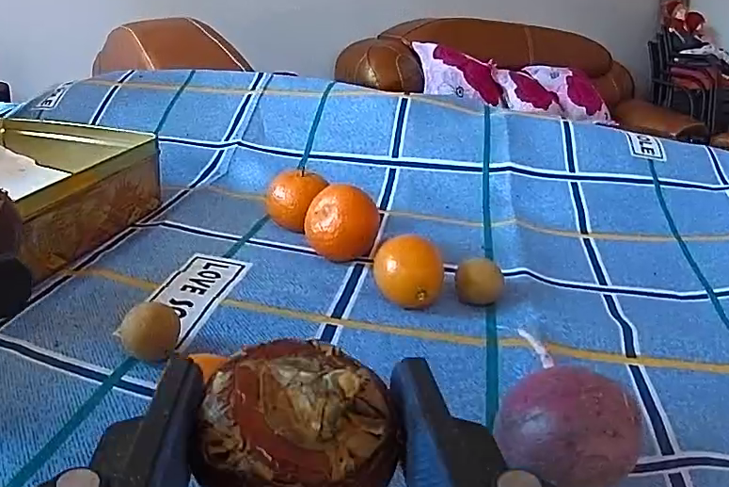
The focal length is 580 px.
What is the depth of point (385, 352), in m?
0.259
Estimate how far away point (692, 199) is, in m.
0.398
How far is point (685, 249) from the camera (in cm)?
34.6
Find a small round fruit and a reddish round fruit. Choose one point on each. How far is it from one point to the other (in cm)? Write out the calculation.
Small round fruit: at (408, 266), depth ≈ 29.1 cm
Reddish round fruit: at (565, 423), depth ≈ 15.5 cm
Offset across the image ≈ 4.6 cm
Depth offset = 29.1 − 15.5 = 13.6 cm
Total distance = √(offset across the image² + depth offset²) = √(4.6² + 13.6²) = 14.4 cm
